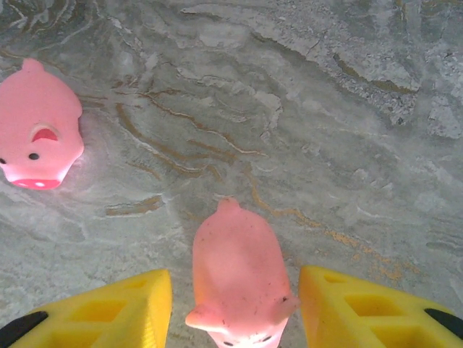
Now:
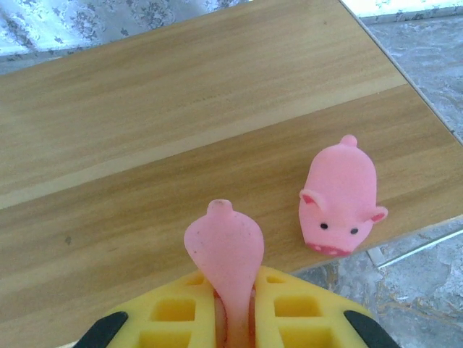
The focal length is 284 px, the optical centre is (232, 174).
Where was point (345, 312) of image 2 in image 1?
on the gripper
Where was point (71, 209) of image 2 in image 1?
out of view
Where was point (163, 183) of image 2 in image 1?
out of view
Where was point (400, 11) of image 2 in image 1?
out of view
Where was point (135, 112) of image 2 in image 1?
out of view
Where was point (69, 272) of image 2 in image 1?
out of view
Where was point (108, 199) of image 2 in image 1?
out of view
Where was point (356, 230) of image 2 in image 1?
moved
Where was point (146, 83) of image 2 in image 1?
out of view
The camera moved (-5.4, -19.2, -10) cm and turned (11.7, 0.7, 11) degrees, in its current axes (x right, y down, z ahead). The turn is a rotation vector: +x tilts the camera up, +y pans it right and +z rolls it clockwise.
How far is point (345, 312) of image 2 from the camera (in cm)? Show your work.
In image 1: it moves with the camera, so can't triangulate
Depth by eye ≈ 6.2 cm
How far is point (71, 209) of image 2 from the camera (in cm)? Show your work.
In image 1: out of view, so can't triangulate
Depth by eye ≈ 15.4 cm
